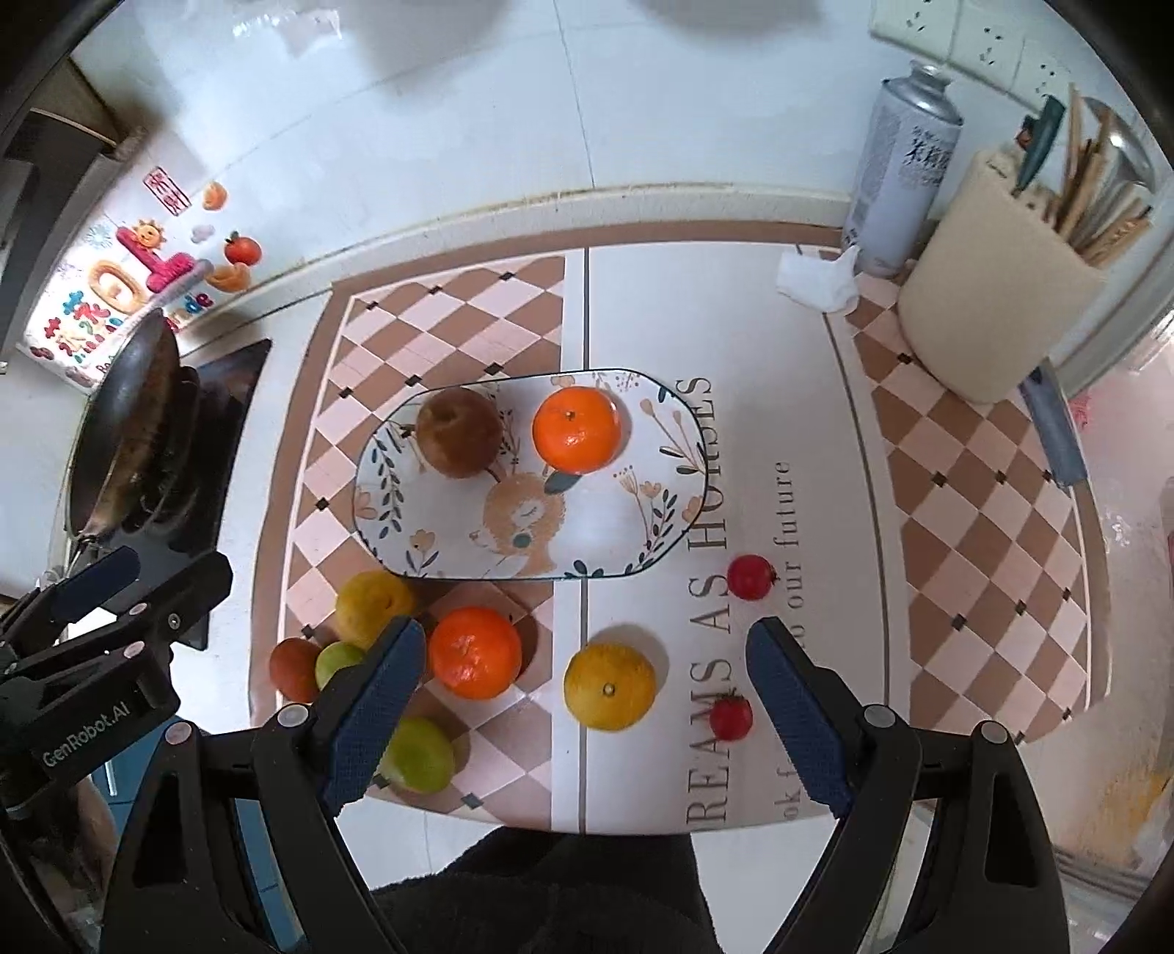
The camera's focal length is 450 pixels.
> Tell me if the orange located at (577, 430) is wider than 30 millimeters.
Yes
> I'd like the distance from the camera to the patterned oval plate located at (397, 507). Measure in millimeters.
353 millimeters
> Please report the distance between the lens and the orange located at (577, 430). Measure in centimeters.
29.8 centimeters
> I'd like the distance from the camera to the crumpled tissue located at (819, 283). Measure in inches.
14.0 inches
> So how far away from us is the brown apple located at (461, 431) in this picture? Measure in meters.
0.302 meters
